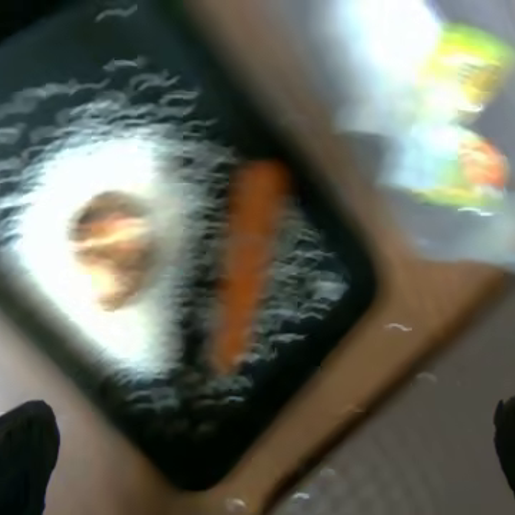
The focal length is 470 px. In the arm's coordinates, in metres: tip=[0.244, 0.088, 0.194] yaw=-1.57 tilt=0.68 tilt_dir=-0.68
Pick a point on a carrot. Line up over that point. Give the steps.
Carrot: pixel (261, 186)
Spot straight below the gripper: (121, 331)
Gap right in the image ≈ 0.076 m
Gap up in the image ≈ 0.088 m
Image right, in the arm's axes = (cos(yaw), sin(yaw)) = (cos(-1.57), sin(-1.57)) = (0.001, -1.000)
Image up, in the arm's axes = (-sin(yaw), cos(yaw)) = (1.000, 0.001)
Move = gap right × image right + gap up × image up = 0.076 × (0.001, -1.000) + 0.088 × (1.000, 0.001) = (0.088, -0.076) m
New position = tip + move = (0.244, 0.088) + (0.088, -0.076) = (0.332, 0.012) m
Distance to move = √(0.088² + (-0.076)²) = 0.116 m
Lined up to begin with (within 0.02 m)? 0.116 ≥ 0.02, so no
